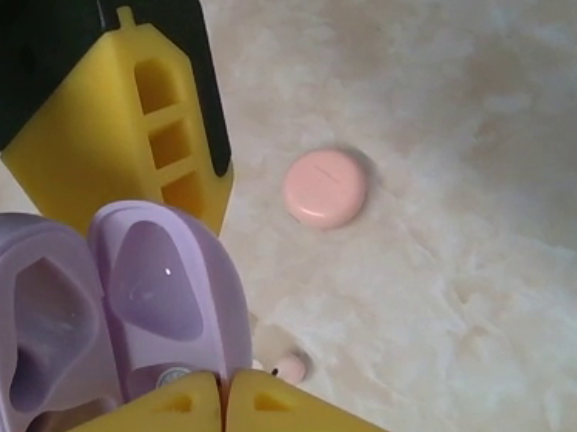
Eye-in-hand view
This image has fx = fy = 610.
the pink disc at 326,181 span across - 0.047 meters.
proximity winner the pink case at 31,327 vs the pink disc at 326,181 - The pink case.
